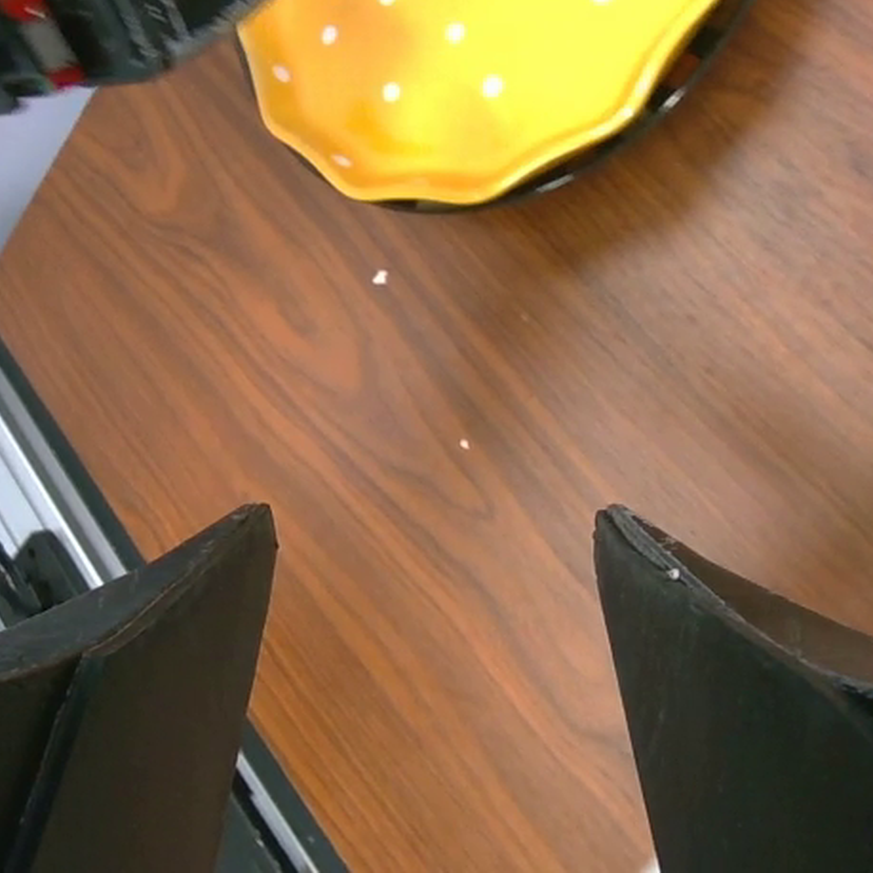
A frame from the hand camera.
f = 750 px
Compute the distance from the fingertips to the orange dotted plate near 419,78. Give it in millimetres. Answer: 193 millimeters in a straight line.
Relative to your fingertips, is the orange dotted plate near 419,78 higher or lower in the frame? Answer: In the frame, the orange dotted plate near 419,78 appears higher than the fingertips.
